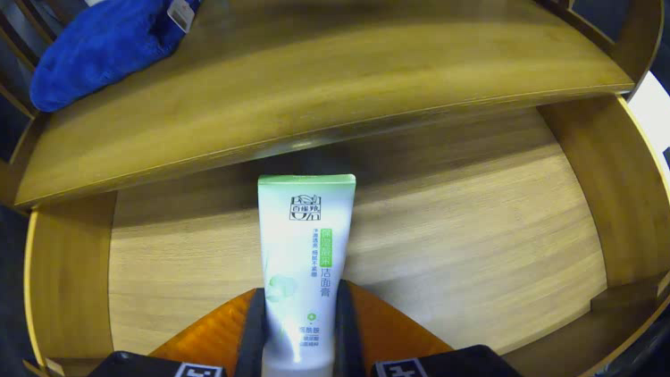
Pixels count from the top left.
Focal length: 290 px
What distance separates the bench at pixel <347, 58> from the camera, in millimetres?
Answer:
Roughly 162 mm.
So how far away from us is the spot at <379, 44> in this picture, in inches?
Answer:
Roughly 6.6 in.
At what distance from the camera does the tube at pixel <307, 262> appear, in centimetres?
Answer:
Roughly 12.5 cm.
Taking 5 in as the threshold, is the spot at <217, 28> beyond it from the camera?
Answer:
Yep.
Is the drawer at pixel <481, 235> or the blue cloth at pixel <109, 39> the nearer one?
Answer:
The blue cloth.
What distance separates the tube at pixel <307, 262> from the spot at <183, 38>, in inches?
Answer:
Roughly 9.6 in.
